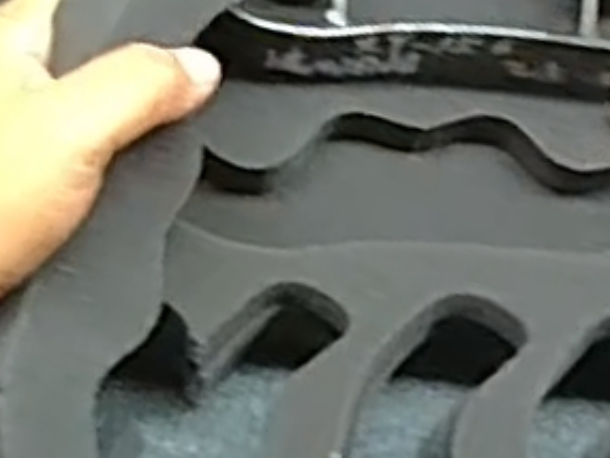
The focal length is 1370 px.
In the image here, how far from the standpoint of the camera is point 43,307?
37.5cm

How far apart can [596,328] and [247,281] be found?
10.4 cm

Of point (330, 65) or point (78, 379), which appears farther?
point (330, 65)

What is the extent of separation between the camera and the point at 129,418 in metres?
0.458

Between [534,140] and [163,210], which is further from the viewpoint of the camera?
[534,140]

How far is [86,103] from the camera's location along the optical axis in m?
0.357

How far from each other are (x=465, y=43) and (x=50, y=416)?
0.563 feet

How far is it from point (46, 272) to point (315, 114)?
0.375 ft

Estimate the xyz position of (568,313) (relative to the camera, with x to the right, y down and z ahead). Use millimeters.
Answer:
(78, 25, 425)

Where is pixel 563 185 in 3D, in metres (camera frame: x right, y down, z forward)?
(0.084, -0.015, 0.464)

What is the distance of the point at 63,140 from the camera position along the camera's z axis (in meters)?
0.351

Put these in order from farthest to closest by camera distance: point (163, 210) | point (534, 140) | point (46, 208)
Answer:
1. point (534, 140)
2. point (163, 210)
3. point (46, 208)

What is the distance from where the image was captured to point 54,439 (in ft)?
1.246

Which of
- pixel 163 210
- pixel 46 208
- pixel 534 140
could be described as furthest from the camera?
pixel 534 140

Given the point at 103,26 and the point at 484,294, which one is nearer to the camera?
the point at 103,26

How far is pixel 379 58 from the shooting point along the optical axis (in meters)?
0.437

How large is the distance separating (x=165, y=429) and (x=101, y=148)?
0.449 feet

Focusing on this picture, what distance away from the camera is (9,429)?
1.206 feet

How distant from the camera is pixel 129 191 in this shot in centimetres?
39.3

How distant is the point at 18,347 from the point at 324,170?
0.135 metres

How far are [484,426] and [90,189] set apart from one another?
0.138 m

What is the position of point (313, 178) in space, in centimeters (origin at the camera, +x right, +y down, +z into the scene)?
(0.3, -1.7, 45.9)

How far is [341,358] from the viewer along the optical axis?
0.412m
